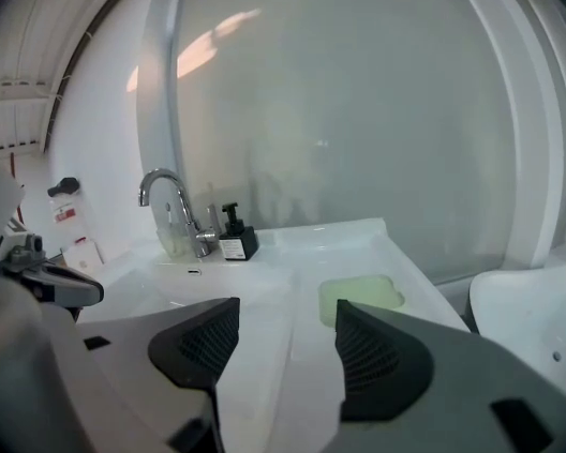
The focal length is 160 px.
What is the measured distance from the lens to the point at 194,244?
0.436 meters

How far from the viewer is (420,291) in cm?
18.4

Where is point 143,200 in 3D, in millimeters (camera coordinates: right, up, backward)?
(-287, 51, -273)

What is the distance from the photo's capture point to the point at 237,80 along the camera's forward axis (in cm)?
45.2

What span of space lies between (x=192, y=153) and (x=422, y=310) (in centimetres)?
80.9

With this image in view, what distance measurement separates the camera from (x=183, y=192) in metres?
0.392

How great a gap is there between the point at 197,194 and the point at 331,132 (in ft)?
1.847

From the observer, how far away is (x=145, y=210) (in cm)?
54.2

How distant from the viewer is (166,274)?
444mm

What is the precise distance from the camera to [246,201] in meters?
0.586

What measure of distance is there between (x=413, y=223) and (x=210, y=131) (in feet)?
2.656

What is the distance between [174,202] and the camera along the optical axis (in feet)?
2.074

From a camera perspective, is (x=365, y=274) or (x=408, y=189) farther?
(x=408, y=189)

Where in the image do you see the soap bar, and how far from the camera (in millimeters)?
(359,297), 221 millimeters

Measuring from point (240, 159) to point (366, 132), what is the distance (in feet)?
1.402

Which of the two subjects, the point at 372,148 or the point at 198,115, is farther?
the point at 198,115

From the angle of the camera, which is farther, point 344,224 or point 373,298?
point 344,224

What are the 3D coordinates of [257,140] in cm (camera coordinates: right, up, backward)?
(-8.8, 29.1, -50.8)
